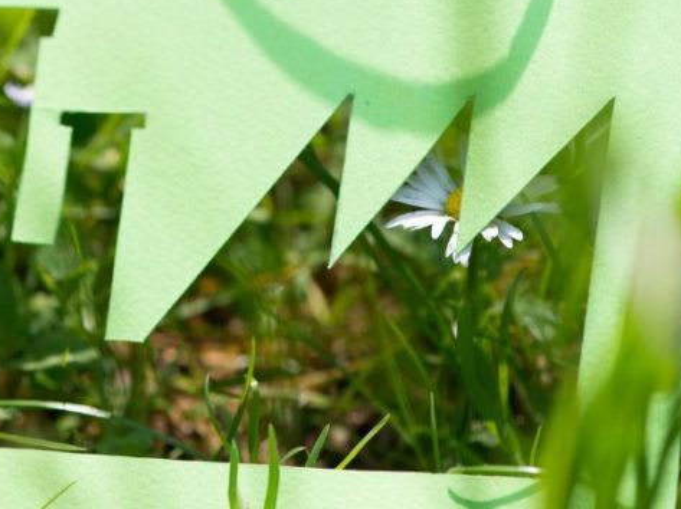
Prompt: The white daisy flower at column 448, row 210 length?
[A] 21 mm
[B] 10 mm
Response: [A] 21 mm

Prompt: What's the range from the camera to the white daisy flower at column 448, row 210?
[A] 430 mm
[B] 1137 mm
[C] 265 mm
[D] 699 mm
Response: [C] 265 mm

